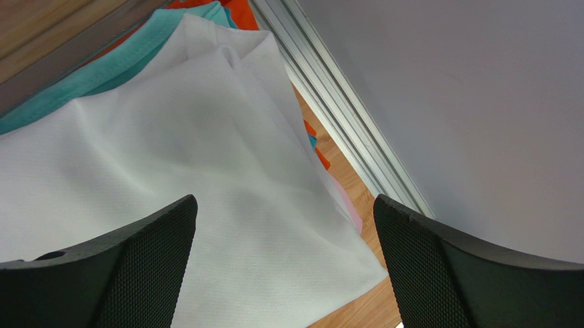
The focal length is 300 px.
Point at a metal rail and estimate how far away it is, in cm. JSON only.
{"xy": [336, 110], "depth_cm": 33.8}
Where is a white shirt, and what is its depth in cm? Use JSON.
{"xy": [192, 185], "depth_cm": 18.1}
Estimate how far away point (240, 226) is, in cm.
19.8
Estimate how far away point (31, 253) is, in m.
0.161
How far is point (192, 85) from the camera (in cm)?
15.5
